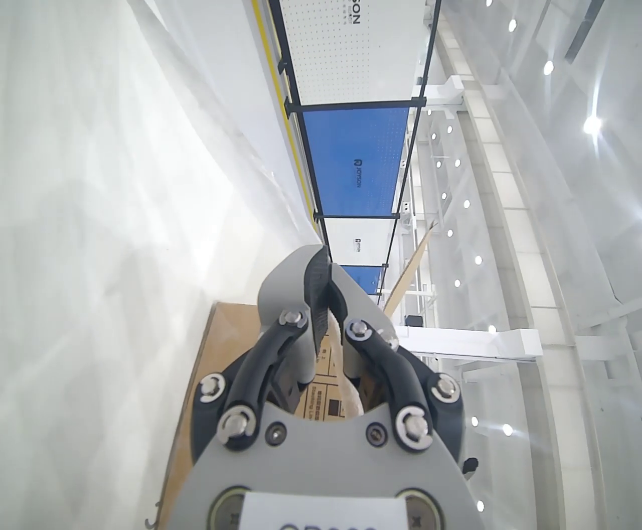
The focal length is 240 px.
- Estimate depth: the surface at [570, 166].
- approx. 4.31 metres
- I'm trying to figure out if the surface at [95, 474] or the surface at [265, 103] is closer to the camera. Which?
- the surface at [95, 474]
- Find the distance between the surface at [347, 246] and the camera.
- approx. 3.87 metres
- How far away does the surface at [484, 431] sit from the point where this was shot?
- approx. 5.83 metres
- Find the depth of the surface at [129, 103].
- approx. 0.14 metres
